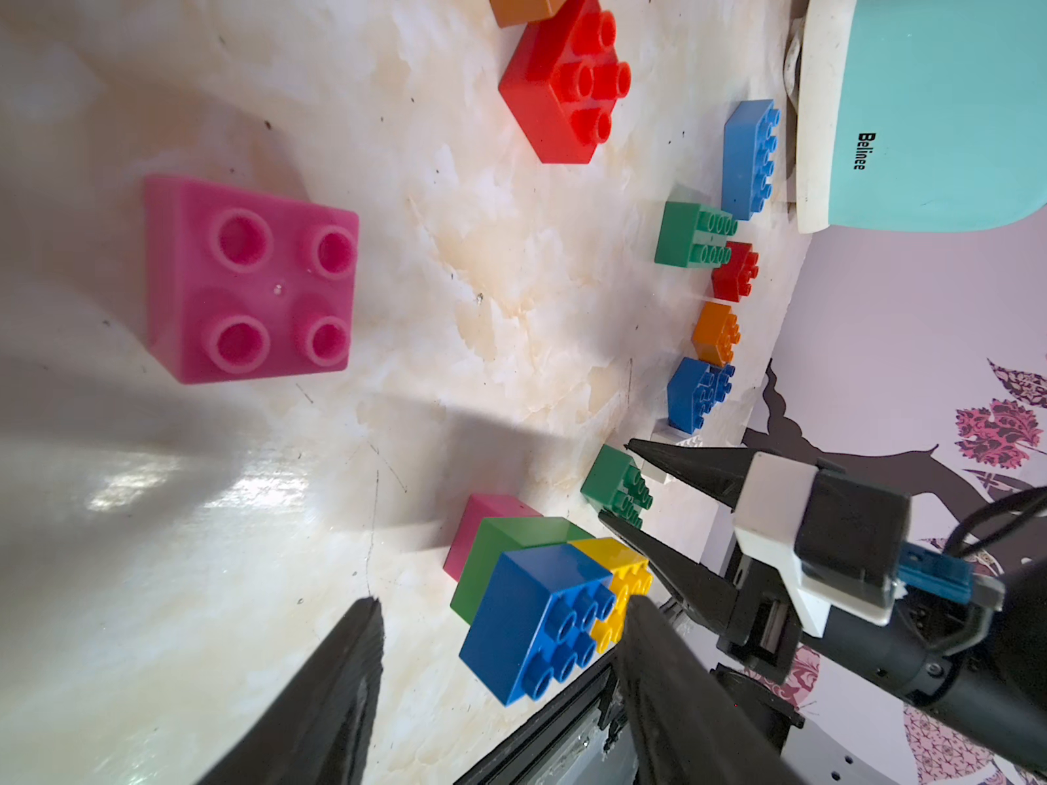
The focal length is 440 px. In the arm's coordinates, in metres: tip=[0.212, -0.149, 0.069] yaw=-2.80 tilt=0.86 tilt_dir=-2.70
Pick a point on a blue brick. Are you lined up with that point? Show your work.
Blue brick: pixel (547, 598)
Where the gripper would land, going straight down: (351, 508)
Offset right in the image ≈ 0.024 m
Offset up in the image ≈ -0.014 m
Image right, in the arm's axes = (cos(yaw), sin(yaw)) = (cos(-2.80), sin(-2.80)) = (-0.942, -0.335)
Image up, in the arm's axes = (-sin(yaw), cos(yaw)) = (0.335, -0.942)
Move = offset right * image right + offset up * image up = 0.024 * (-0.942, -0.335) + (-0.014) * (0.335, -0.942) = (-0.027, 0.005) m
Target = tip + move = (0.212, -0.149) + (-0.027, 0.005) = (0.185, -0.144) m
Length of the move = sqrt((-0.027)^2 + 0.005^2) = 0.027 m
Lined up (within 0.02 m)? 0.027 >= 0.02, so no
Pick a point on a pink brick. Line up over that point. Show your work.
Pink brick: pixel (250, 257)
Where the gripper would land, going straight down: (351, 508)
Offset right in the image ≈ -0.023 m
Offset up in the image ≈ 0.073 m
Image right, in the arm's axes = (cos(yaw), sin(yaw)) = (cos(-2.80), sin(-2.80)) = (-0.942, -0.335)
Image up, in the arm's axes = (-sin(yaw), cos(yaw)) = (0.335, -0.942)
Move = offset right * image right + offset up * image up = -0.023 * (-0.942, -0.335) + 0.073 * (0.335, -0.942) = (0.046, -0.061) m
Target = tip + move = (0.212, -0.149) + (0.046, -0.061) = (0.258, -0.210) m
Length of the move = sqrt(0.046^2 + (-0.061)^2) = 0.076 m
Already lined up (within 0.02 m)? 0.076 >= 0.02, so no
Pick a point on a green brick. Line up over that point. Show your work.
Green brick: pixel (617, 492)
Where the gripper would land, going straight down: (351, 508)
Offset right in the image ≈ 0.149 m
Offset up in the image ≈ -0.069 m (measured parallel to the ground, though from here the point appears above the landing spot)
Image right, in the arm's axes = (cos(yaw), sin(yaw)) = (cos(-2.80), sin(-2.80)) = (-0.942, -0.335)
Image up, in the arm's axes = (-sin(yaw), cos(yaw)) = (0.335, -0.942)
Move = offset right * image right + offset up * image up = 0.149 * (-0.942, -0.335) + (-0.069) * (0.335, -0.942) = (-0.163, 0.015) m
Target = tip + move = (0.212, -0.149) + (-0.163, 0.015) = (0.049, -0.134) m
Length of the move = sqrt((-0.163)^2 + 0.015^2) = 0.164 m
Already lined up (within 0.02 m)? 0.164 >= 0.02, so no
